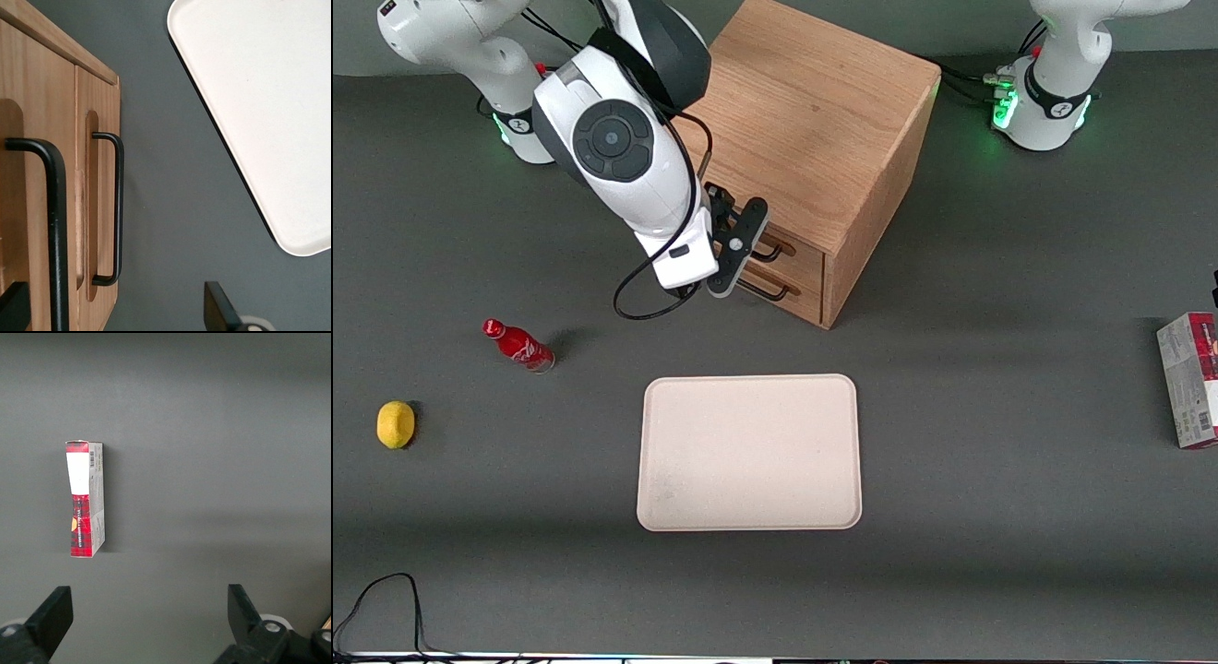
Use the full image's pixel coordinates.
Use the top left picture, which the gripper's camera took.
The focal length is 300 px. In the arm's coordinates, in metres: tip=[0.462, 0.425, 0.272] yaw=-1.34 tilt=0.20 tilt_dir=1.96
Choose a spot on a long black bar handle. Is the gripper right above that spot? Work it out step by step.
Long black bar handle: at (56, 254)
Going straight down, the gripper lands at: (165, 189)
Offset right in the picture ≈ -0.043 m
Offset up in the picture ≈ 0.007 m (measured parallel to the ground, though from here the point appears below the landing spot)
Picture right, in the arm's axes = (cos(yaw), sin(yaw)) = (cos(-1.34), sin(-1.34)) = (0.229, -0.973)
Picture up, in the arm's axes = (-sin(yaw), cos(yaw)) = (0.973, 0.229)
Move = offset right × picture right + offset up × picture up = -0.043 × (0.229, -0.973) + 0.007 × (0.973, 0.229) = (-0.003, 0.043) m
New position = tip + move = (0.462, 0.425) + (-0.003, 0.043) = (0.459, 0.468) m
Length of the move = √((-0.003)² + 0.043²) = 0.043 m
Lined up (within 0.02 m)? 0.043 ≥ 0.02, so no
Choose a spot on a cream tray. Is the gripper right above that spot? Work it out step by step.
Cream tray: at (282, 100)
Going straight down, the gripper lands at: (165, 189)
Offset right in the picture ≈ 0.153 m
Offset up in the picture ≈ 0.120 m
Picture right, in the arm's axes = (cos(yaw), sin(yaw)) = (cos(-1.34), sin(-1.34)) = (0.229, -0.973)
Picture up, in the arm's axes = (-sin(yaw), cos(yaw)) = (0.973, 0.229)
Move = offset right × picture right + offset up × picture up = 0.153 × (0.229, -0.973) + 0.120 × (0.973, 0.229) = (0.152, -0.121) m
New position = tip + move = (0.462, 0.425) + (0.152, -0.121) = (0.614, 0.304) m
Length of the move = √(0.152² + (-0.121)²) = 0.194 m
Lined up (within 0.02 m)? 0.194 ≥ 0.02, so no
